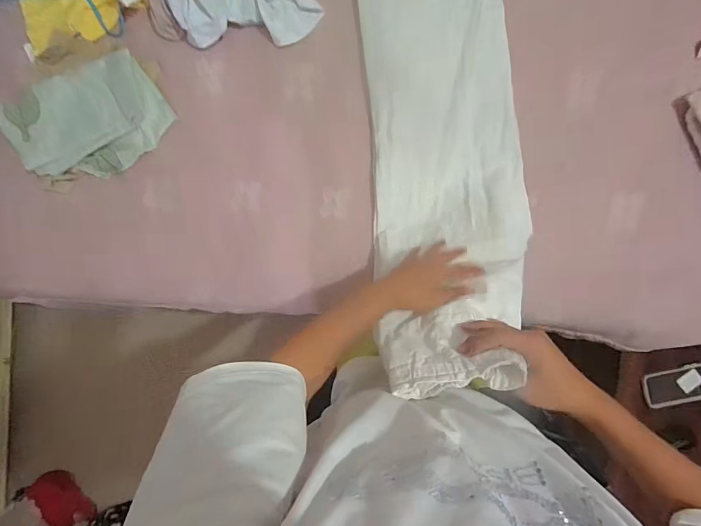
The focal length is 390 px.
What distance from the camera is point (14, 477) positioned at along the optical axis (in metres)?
1.45

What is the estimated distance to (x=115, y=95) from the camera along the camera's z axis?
0.71 meters

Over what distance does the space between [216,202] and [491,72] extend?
587mm

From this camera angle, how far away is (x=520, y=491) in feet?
0.93

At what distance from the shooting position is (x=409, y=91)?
74.3 centimetres

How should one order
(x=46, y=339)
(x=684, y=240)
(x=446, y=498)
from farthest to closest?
(x=46, y=339) > (x=684, y=240) > (x=446, y=498)

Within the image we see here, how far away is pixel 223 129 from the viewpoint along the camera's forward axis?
2.542 feet

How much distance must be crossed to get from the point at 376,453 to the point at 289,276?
1.737 ft

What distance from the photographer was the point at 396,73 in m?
0.74

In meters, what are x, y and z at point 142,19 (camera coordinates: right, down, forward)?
(-0.405, -0.473, 0.761)

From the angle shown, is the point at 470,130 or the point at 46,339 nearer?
the point at 470,130

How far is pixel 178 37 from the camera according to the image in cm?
76.1

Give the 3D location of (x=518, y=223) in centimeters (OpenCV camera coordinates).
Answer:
(28.7, -6.6, 66.8)

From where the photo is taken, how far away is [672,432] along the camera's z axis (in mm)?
824

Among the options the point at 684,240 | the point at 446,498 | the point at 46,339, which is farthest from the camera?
the point at 46,339

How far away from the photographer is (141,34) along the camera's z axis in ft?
2.47

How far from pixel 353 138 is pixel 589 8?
517 mm

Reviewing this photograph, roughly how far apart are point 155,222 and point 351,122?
45.2cm

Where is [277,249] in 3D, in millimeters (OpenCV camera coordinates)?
(-148, -27, 788)

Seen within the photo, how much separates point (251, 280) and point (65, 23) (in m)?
0.60

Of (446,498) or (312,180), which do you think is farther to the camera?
(312,180)

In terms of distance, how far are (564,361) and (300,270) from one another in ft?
1.68
